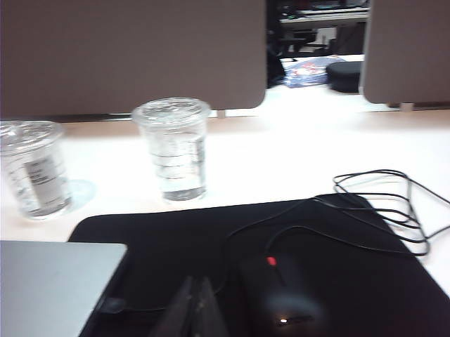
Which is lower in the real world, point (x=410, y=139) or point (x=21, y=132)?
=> Point (x=410, y=139).
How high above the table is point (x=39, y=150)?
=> Around 0.099 m.
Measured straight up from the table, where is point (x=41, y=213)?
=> Around 0.016 m.
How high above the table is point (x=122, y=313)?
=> Around 0.021 m.
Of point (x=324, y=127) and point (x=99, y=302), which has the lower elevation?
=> Point (x=324, y=127).
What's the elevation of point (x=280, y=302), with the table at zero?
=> Around 0.039 m.
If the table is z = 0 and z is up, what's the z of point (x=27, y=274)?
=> Around 0.031 m.
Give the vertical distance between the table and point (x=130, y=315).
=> Around 0.015 m.
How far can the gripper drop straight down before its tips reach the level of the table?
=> Around 0.170 m.
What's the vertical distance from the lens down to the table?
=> Around 0.249 m.
